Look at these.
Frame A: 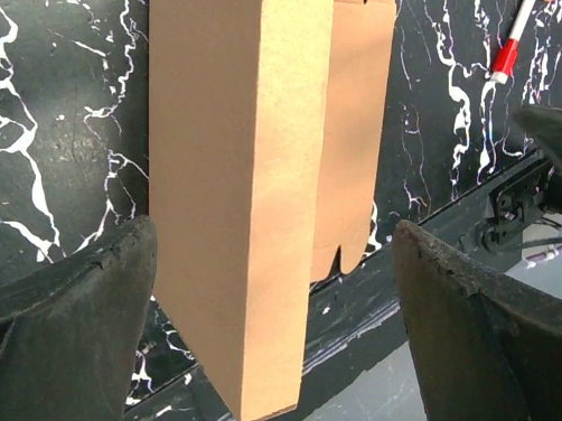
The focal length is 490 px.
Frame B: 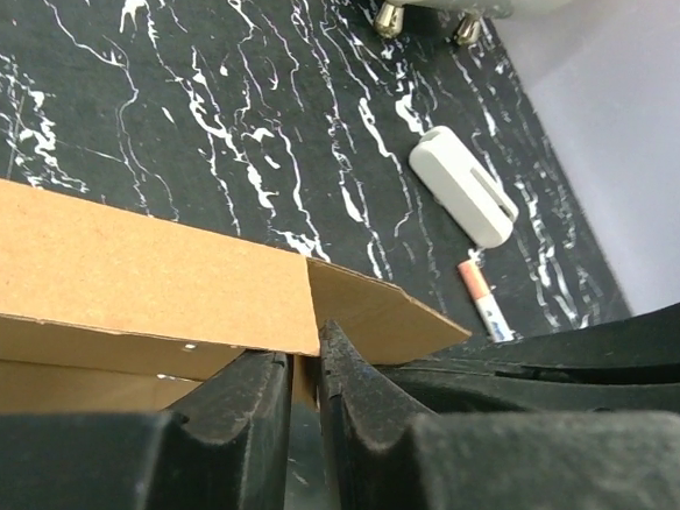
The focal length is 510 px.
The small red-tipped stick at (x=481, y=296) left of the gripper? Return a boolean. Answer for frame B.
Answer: False
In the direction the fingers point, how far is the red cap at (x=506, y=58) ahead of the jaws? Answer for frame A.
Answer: About 274 mm.
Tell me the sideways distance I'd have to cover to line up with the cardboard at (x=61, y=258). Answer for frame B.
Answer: For the cardboard at (x=61, y=258): 46 mm to the left.
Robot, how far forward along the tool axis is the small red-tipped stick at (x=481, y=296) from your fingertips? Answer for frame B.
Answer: 149 mm along the approach axis.
